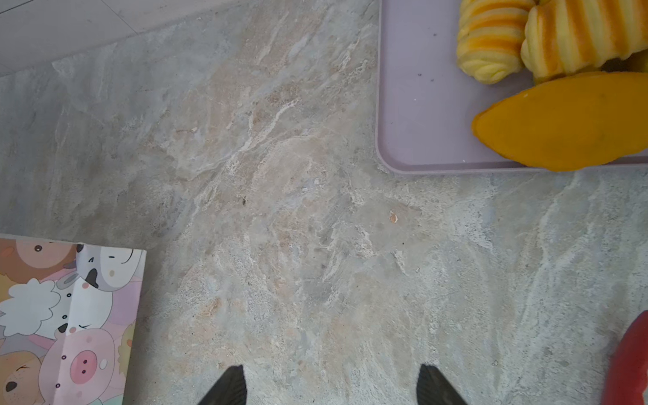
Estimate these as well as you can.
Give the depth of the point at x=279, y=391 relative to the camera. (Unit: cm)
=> 28.2 cm.
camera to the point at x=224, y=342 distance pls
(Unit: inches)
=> 12.3 in.
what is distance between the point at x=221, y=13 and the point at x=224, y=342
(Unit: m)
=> 0.418 m.
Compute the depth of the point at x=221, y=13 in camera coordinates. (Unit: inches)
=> 17.0 in.
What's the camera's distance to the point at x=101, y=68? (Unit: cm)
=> 48.6 cm.
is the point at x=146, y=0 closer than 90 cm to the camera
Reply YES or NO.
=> YES.
